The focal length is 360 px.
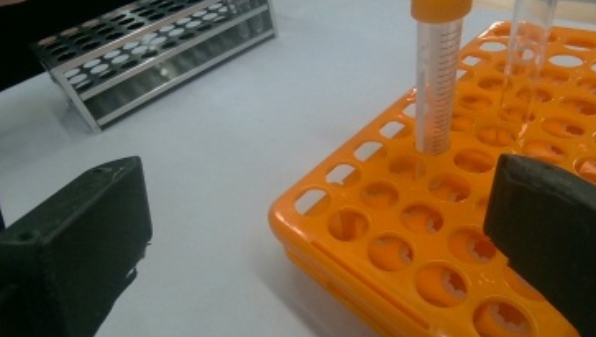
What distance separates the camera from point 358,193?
0.171 m

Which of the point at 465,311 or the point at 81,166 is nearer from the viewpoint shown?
the point at 465,311

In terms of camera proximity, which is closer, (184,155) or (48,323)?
(48,323)

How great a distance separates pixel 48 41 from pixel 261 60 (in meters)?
0.221

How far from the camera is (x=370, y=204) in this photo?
16.9 centimetres

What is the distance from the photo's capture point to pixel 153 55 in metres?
0.367

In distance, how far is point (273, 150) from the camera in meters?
0.286

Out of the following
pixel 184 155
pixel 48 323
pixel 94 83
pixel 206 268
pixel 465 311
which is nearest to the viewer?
pixel 48 323

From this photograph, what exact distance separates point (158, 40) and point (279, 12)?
0.198 m

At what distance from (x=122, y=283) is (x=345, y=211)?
0.108m

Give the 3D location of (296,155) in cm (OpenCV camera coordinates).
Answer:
(-0.1, -1.0, 27.7)

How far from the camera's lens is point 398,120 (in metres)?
0.207

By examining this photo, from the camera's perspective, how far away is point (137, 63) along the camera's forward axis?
357mm

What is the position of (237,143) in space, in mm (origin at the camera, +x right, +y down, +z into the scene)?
(-51, -21, 300)

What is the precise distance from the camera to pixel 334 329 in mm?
174

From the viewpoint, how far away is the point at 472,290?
0.128 m

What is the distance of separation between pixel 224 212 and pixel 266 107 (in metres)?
0.126

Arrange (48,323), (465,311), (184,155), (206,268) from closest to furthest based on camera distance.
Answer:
(48,323) → (465,311) → (206,268) → (184,155)

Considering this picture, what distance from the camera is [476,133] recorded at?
18.7 cm

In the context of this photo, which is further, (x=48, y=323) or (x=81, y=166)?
(x=81, y=166)

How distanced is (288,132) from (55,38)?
10.73 inches

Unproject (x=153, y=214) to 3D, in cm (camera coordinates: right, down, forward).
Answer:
(-10.5, 3.3, 25.6)

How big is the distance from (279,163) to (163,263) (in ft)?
0.354
